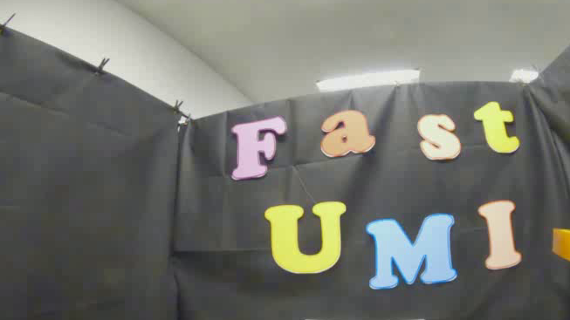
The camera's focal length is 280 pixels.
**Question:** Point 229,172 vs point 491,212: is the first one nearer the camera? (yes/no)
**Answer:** No.

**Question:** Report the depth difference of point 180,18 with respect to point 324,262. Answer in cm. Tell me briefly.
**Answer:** I'd say 132 centimeters.

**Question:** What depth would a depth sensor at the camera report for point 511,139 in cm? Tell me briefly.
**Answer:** I'd say 106 centimeters.

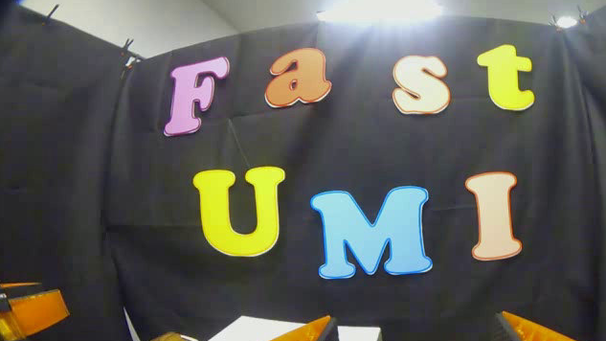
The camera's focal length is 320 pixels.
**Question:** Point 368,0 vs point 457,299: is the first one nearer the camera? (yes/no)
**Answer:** No.

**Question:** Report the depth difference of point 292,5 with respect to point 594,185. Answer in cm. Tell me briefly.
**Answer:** I'd say 205 centimeters.

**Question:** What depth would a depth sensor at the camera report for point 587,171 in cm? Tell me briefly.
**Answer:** I'd say 66 centimeters.

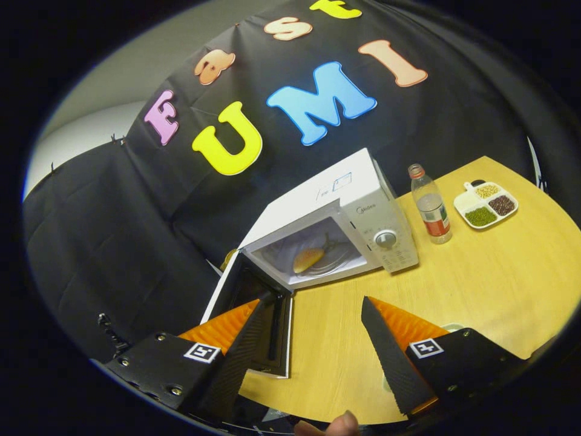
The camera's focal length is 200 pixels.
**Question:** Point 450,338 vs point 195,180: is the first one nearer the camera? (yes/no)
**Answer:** Yes.

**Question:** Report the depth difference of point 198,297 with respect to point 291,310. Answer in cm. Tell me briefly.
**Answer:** I'd say 63 centimeters.

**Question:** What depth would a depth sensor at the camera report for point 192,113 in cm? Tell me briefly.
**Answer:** I'd say 73 centimeters.

